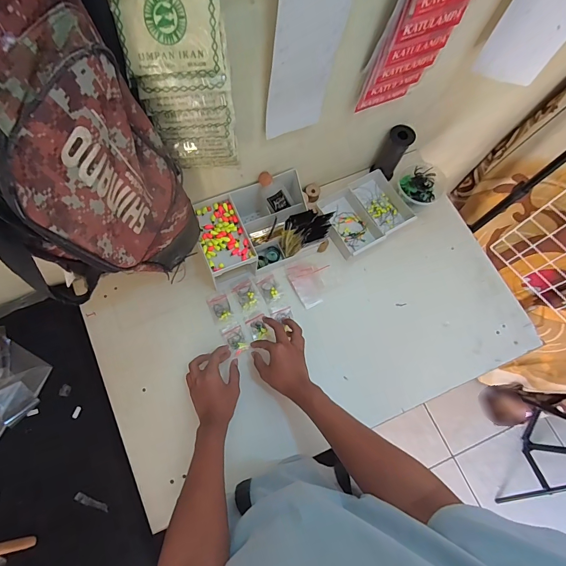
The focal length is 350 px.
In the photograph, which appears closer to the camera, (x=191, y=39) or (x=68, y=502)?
(x=191, y=39)

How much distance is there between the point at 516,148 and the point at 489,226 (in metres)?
0.249

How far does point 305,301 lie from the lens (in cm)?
70.5

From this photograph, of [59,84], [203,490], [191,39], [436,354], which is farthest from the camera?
[436,354]

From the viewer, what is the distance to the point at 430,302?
732mm

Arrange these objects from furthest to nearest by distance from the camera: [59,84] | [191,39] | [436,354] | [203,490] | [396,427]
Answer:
[396,427] > [436,354] > [203,490] > [191,39] > [59,84]

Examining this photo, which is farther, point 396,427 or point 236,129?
point 396,427

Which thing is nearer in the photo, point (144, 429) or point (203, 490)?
point (203, 490)

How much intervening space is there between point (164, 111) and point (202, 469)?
44.9 cm

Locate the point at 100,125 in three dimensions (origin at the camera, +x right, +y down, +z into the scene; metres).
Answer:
(-0.149, -0.126, 0.278)

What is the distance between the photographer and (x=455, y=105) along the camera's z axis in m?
0.795

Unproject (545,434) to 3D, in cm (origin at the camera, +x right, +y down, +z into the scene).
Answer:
(97.2, 57.7, 136.2)

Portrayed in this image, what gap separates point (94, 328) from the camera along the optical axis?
63.9 cm

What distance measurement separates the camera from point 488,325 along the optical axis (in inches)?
29.07

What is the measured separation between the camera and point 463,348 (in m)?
0.717

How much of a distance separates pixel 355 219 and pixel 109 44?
0.563 metres

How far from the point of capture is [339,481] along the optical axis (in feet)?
1.702

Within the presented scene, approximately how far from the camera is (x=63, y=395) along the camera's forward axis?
1.896ft

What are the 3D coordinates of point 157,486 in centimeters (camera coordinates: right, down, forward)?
(-22.0, 35.6, 55.7)

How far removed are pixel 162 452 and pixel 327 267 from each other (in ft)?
1.578

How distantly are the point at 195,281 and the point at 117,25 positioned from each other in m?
0.444

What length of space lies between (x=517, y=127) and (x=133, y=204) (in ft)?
3.371

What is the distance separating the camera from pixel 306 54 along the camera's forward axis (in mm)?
460
